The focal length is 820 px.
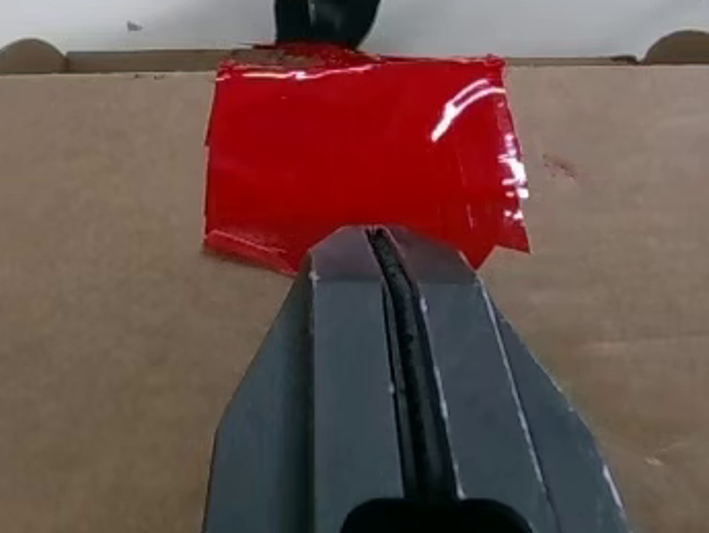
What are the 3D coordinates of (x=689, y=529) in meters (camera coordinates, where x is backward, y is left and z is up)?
(-0.094, -0.037, -0.029)

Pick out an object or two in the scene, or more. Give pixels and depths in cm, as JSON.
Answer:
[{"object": "red tape", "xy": [360, 155], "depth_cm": 12.4}]

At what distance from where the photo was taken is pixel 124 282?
4.50 inches

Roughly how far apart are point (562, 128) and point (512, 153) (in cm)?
1.2

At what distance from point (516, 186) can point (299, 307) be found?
48mm

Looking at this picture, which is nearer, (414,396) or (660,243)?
(414,396)

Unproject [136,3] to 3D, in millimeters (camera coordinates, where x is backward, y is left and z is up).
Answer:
(-236, 66, 80)

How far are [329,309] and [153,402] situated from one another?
0.120ft

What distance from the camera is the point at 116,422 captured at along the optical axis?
101 millimetres

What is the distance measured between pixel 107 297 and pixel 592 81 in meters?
0.088

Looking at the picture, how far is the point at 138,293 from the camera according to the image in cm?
11.3

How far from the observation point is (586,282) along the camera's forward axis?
113 millimetres

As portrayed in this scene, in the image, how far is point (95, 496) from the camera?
96 mm

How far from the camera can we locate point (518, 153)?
4.92 inches

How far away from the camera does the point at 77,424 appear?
101 millimetres

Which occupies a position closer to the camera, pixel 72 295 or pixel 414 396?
pixel 414 396

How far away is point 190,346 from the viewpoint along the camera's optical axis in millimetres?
107

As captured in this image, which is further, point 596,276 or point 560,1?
point 560,1
